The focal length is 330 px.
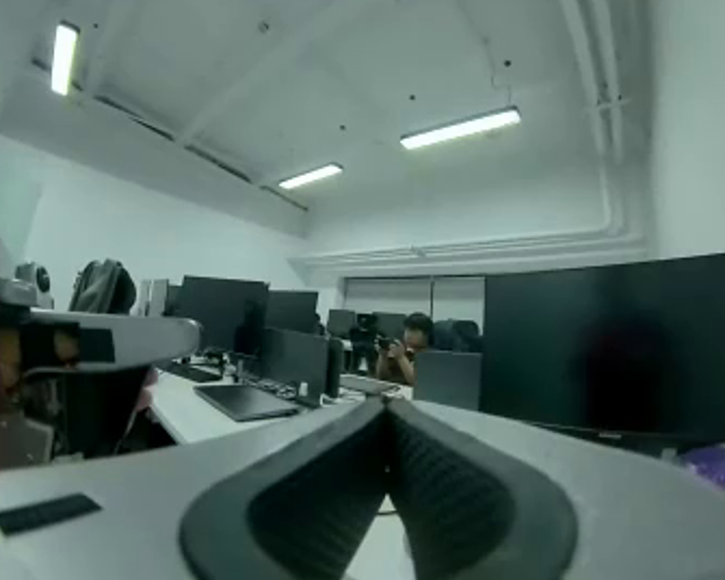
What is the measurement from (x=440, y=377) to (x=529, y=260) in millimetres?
2933

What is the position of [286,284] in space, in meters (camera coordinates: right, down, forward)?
(-1.333, -0.082, 5.707)

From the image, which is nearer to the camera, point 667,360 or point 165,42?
point 667,360

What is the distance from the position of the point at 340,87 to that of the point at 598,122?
2456 millimetres

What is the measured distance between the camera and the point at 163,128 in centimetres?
386.0

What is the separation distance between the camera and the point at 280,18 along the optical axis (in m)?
2.142

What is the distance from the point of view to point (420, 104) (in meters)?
3.025

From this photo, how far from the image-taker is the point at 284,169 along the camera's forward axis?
4844mm

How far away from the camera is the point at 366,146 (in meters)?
3.928

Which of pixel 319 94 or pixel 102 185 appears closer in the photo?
pixel 319 94

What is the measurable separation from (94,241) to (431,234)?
4.404 m

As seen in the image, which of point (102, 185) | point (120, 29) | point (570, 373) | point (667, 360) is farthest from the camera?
point (102, 185)

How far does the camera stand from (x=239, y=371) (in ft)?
5.388

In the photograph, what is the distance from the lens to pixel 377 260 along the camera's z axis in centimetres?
470.3

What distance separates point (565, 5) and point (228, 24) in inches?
105.59

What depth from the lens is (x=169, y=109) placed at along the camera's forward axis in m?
3.599

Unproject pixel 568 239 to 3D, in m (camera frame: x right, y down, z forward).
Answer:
(2.015, -0.456, 2.822)

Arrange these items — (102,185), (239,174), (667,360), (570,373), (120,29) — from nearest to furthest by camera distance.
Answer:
1. (667,360)
2. (570,373)
3. (120,29)
4. (102,185)
5. (239,174)

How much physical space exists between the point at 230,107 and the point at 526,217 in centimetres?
376.2

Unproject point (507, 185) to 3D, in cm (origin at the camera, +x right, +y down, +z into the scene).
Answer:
(169.7, -120.2, 345.3)

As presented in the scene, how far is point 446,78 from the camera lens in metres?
2.592

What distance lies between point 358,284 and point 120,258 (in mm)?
3510

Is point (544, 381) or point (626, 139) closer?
point (544, 381)
